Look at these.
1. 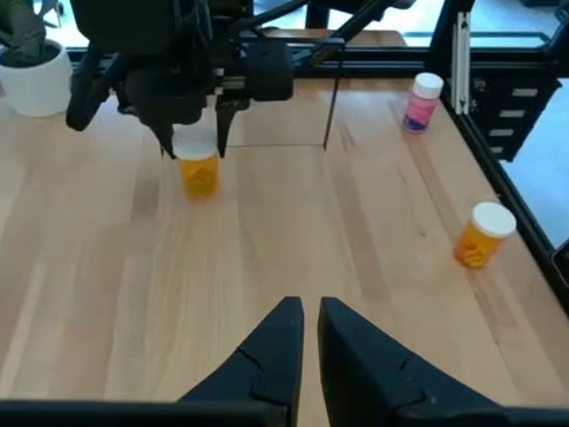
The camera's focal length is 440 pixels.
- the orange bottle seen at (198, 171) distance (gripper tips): 0.369 m
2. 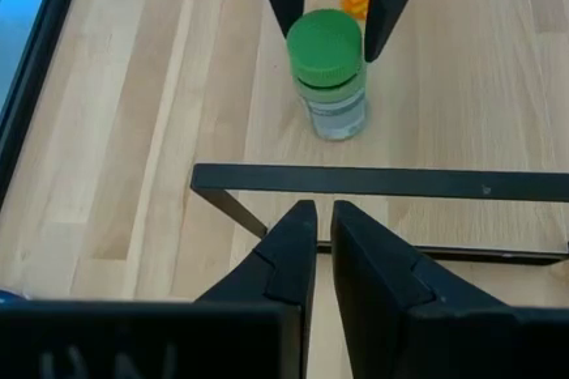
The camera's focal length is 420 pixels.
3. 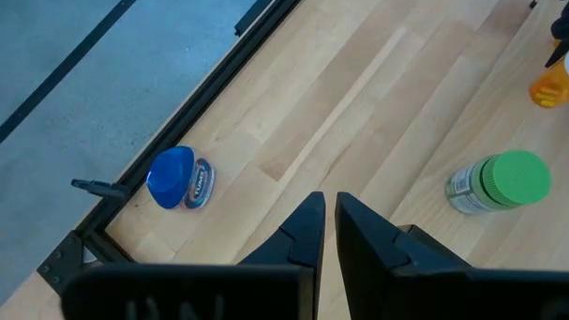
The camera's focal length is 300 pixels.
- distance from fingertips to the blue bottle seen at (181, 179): 0.251 m
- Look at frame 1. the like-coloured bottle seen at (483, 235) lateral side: right
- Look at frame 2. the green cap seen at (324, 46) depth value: 0.241 m
